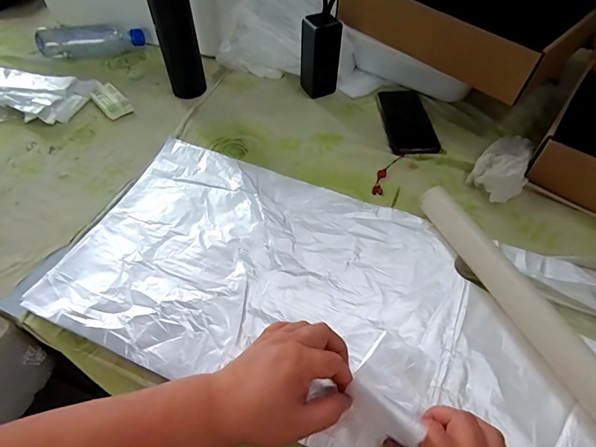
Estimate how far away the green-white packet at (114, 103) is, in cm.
67.5
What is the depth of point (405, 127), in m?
0.638
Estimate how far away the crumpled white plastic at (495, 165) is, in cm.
55.9
